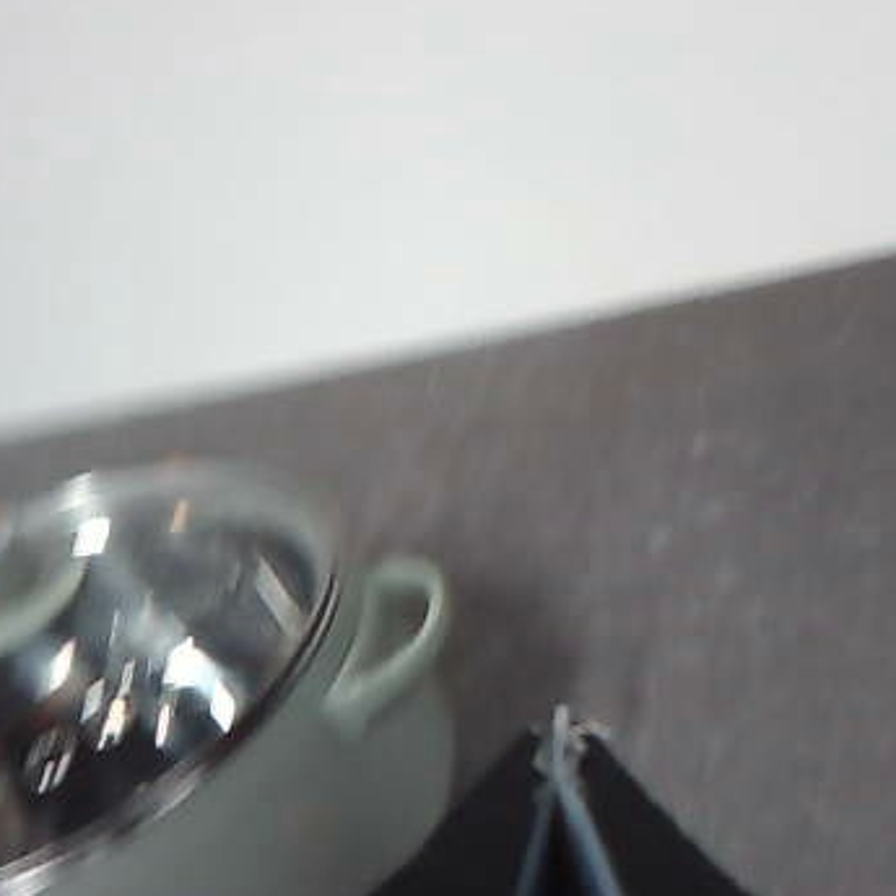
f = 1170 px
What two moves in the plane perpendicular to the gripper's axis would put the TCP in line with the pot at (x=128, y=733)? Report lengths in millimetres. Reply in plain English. Aligning the claw with the pot at (x=128, y=733) in the gripper's own frame takes 195 millimetres left and 202 millimetres down.
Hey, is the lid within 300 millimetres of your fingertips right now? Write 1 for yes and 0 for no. 0
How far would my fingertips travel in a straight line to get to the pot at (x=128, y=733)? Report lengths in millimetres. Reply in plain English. Measured from the fingertips, the pot is 441 millimetres away.
